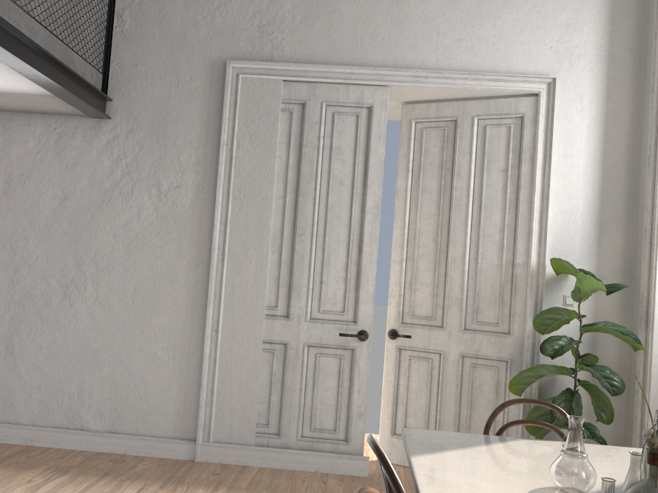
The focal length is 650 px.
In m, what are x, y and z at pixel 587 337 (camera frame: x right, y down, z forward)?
(1.81, 0.64, 4.59)

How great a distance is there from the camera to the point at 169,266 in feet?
15.7

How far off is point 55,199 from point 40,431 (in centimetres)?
171

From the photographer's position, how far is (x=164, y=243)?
4.79m

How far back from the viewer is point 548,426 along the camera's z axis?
2.69m

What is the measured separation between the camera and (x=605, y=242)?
182 inches

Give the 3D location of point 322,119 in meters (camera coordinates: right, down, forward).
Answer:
(-0.05, -0.94, 4.80)

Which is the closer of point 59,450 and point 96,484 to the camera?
point 96,484

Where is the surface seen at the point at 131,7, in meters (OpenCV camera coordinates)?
(-1.48, -1.80, 4.91)

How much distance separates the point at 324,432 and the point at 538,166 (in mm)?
2444

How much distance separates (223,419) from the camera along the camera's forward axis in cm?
469

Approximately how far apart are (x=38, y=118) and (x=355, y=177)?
7.97ft

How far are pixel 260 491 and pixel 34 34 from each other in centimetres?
373

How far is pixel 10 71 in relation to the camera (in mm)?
3860

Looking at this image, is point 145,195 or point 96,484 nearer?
point 96,484

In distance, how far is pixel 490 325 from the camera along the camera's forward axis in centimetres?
475

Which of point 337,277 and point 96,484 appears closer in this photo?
point 96,484

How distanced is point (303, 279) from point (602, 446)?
256 cm

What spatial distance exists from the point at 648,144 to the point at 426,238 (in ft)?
5.41

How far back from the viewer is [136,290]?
4.77 meters

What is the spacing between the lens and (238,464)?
4.63 m
